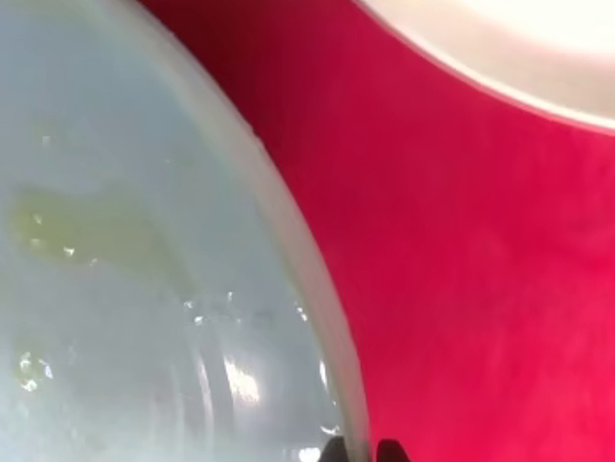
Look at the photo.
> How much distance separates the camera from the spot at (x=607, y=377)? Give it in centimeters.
Depth: 13.4 centimeters.
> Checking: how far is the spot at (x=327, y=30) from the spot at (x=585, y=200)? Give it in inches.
About 2.8 inches.
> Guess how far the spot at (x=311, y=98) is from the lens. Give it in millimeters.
Around 140 millimeters.
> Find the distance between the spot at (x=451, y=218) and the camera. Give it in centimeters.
It's roughly 13.6 centimeters from the lens.
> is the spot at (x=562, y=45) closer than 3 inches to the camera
No.
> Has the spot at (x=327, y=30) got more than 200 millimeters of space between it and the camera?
No.
